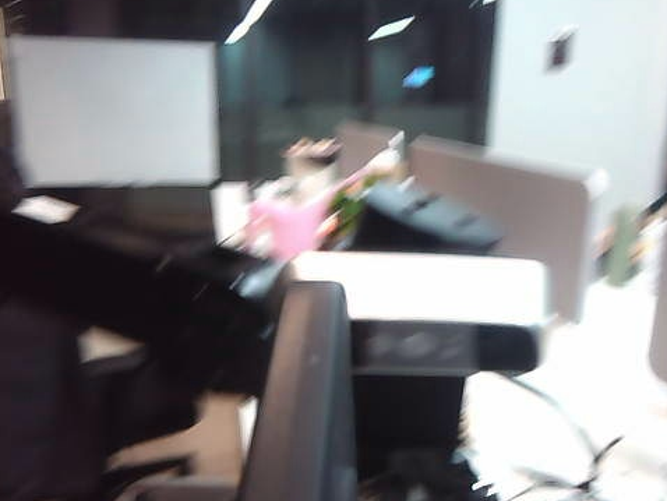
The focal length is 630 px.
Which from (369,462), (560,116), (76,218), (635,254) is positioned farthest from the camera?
(560,116)

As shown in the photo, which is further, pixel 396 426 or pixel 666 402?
pixel 666 402

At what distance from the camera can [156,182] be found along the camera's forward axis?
3516mm

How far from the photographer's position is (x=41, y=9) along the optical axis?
12.146 feet

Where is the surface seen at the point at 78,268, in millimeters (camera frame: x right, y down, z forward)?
(-125, 9, 324)

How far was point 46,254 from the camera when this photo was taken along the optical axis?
1.083 feet

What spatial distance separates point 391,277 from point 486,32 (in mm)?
3939

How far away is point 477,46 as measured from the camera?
3.83m

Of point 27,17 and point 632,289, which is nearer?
point 632,289

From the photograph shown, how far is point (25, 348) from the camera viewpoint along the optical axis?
151.6 centimetres

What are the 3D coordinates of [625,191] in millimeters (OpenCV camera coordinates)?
(1718, -346, 3656)

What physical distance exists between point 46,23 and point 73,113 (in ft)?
2.38

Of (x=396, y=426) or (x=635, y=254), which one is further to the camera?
(x=635, y=254)

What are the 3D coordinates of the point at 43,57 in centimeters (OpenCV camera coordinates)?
(-142.4, -94.7, 330.0)

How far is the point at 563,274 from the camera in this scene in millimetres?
1352

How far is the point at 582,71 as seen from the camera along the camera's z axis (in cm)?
358.0

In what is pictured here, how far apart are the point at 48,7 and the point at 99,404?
2.87m

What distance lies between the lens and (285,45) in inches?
151.89

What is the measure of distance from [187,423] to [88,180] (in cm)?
190.4

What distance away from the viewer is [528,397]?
107.2cm

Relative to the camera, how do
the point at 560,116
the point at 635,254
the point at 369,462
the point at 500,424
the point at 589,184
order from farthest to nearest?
the point at 560,116, the point at 635,254, the point at 589,184, the point at 500,424, the point at 369,462

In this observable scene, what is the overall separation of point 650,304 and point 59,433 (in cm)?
137.1

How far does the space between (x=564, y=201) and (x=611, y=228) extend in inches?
18.91
